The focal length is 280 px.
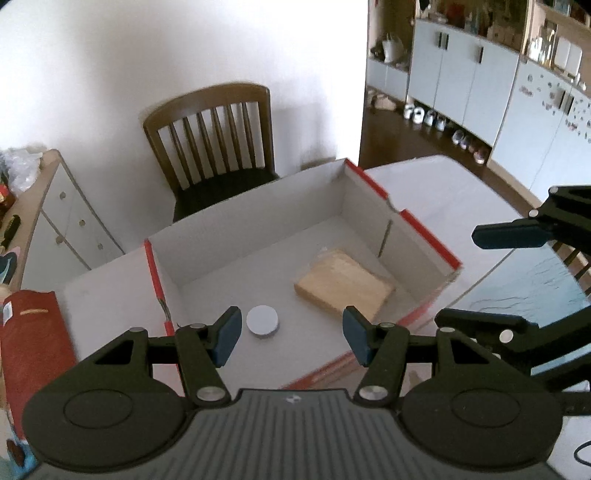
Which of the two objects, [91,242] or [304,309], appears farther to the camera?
[91,242]

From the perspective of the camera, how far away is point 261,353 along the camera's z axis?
0.293 metres

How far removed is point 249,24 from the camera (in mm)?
686

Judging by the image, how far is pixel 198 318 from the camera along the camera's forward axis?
0.320 m

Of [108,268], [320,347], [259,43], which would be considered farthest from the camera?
[259,43]

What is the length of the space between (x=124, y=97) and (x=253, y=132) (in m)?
0.483

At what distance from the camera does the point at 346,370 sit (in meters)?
0.264

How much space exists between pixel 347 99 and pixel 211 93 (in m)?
0.597

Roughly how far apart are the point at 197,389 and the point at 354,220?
14.34 inches

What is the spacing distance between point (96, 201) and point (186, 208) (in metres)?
0.385

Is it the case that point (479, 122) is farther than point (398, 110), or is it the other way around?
point (398, 110)

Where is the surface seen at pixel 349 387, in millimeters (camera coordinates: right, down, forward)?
(63, 152, 264)

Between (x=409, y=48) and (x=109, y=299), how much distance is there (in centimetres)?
281.7

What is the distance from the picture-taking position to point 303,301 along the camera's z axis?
0.332 metres

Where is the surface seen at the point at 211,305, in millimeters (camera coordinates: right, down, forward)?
(-99, 75, 332)

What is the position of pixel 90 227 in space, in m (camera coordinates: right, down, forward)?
(-0.732, -0.064, 0.813)

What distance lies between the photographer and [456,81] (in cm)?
155.2

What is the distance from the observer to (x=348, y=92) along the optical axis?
3.442ft

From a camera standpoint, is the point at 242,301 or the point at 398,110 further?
the point at 398,110

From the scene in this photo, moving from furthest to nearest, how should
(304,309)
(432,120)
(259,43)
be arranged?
(432,120) > (259,43) > (304,309)

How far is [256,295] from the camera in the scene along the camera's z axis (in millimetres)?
340

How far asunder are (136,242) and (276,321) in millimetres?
1041

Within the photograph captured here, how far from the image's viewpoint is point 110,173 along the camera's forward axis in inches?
32.82
